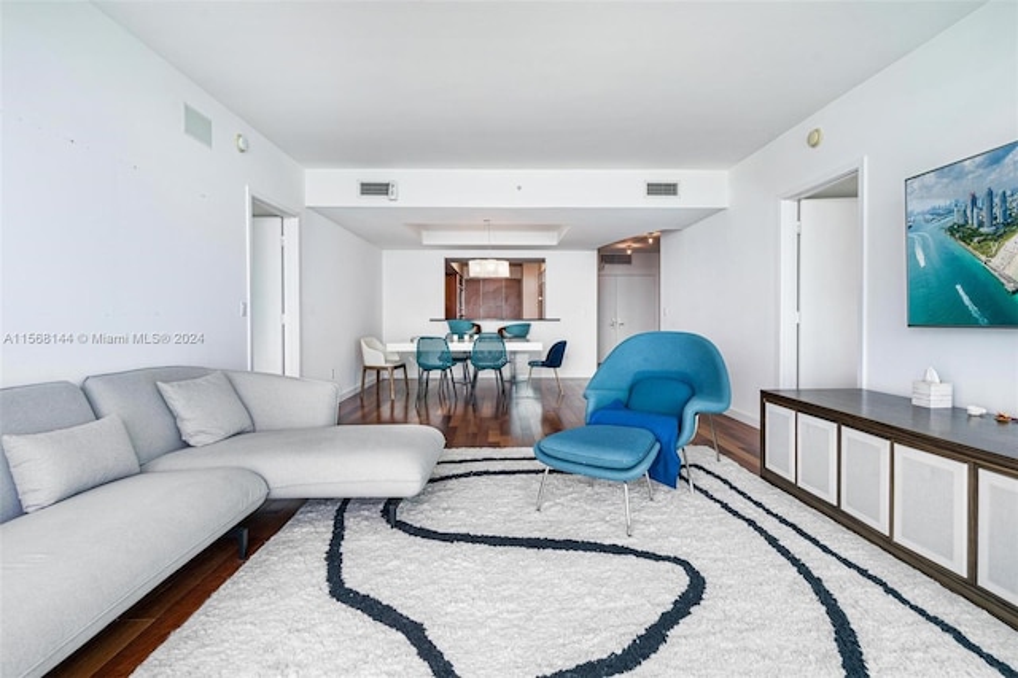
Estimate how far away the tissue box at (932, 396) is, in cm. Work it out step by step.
Edges: (911, 393), (952, 396)
Real size ≈ 21.0 cm
Size in pixels = √((952 − 911)² + (396 − 393)²) = 41 px
Focal length ≈ 460 px
Distance from the camera = focal length × real size ÷ size in pixels = 460 × 21.0 ÷ 41 = 235.6 cm
